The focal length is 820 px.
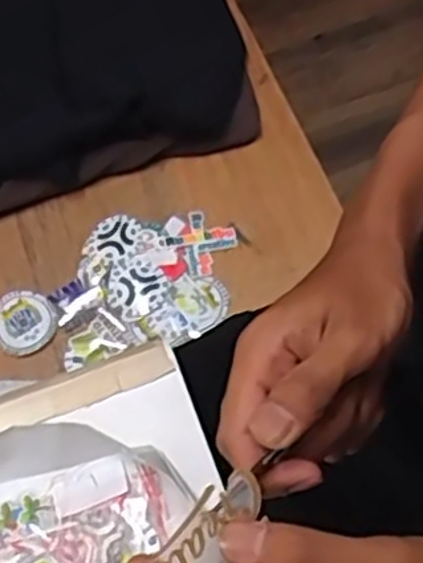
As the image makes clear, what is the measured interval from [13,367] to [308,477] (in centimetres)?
48.2

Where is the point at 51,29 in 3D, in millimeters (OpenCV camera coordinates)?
(-180, -284, 924)

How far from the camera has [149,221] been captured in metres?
0.804

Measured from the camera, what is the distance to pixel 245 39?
887 millimetres

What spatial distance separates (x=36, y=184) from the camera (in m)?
0.812

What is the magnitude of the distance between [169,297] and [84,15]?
37.2 cm

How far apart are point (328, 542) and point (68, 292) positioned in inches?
20.74

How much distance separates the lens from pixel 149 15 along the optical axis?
92.6 cm

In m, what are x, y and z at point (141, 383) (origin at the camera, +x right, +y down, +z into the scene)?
(-0.049, 0.072, 0.579)

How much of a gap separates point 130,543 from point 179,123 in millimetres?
438

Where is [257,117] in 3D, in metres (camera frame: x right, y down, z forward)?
(0.048, -0.170, 0.842)

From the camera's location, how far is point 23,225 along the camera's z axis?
814 millimetres

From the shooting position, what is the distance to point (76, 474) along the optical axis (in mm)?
554

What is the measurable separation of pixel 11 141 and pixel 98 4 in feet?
0.725

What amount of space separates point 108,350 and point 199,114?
0.254m

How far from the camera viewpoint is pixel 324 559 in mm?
296

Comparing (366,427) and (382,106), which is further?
(382,106)

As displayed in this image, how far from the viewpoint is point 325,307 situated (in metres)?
0.362

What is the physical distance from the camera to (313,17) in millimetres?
1848
